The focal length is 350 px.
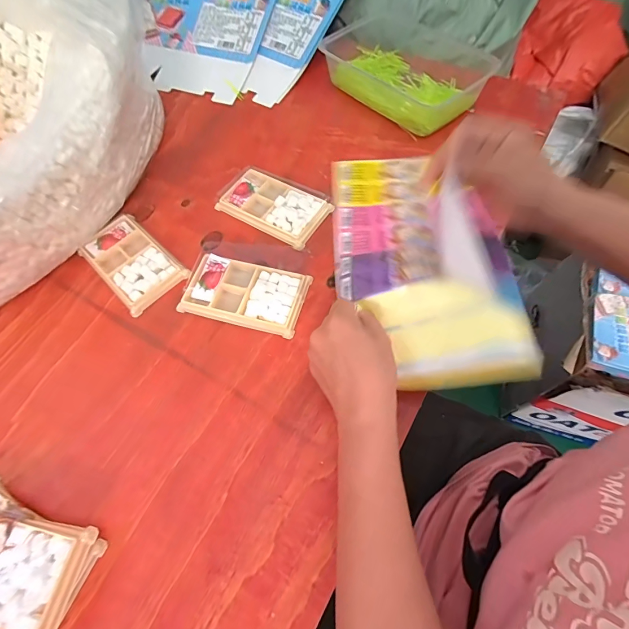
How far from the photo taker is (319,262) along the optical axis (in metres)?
0.41

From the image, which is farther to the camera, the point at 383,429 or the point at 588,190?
the point at 588,190

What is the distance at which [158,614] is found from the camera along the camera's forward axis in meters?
0.27

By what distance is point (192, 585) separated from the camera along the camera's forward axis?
0.916ft

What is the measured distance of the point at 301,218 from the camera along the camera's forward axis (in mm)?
432

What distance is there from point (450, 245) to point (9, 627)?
45.2 cm

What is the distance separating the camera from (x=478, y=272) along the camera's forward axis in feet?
0.99

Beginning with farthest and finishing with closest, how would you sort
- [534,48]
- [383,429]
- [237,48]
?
[534,48] > [237,48] > [383,429]

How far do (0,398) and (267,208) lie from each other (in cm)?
36.1

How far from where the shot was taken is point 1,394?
1.199 feet

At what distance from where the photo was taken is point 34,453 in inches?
13.09

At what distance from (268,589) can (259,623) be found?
0.071 ft

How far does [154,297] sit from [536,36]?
42.90 inches

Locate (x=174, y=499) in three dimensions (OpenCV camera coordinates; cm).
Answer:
(-12.4, 16.4, 30.9)

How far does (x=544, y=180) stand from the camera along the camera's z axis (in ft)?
1.00

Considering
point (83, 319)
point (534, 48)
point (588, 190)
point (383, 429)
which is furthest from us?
point (534, 48)

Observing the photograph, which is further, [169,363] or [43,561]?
[169,363]

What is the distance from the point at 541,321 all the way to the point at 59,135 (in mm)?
989

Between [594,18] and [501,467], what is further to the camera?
[594,18]

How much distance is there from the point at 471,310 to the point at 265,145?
38.6 cm

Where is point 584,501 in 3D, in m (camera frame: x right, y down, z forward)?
(0.177, 0.123, 0.228)

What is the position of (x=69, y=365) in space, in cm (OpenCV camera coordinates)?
(-26.6, 5.5, 37.8)

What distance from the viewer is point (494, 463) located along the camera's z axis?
1.112 feet
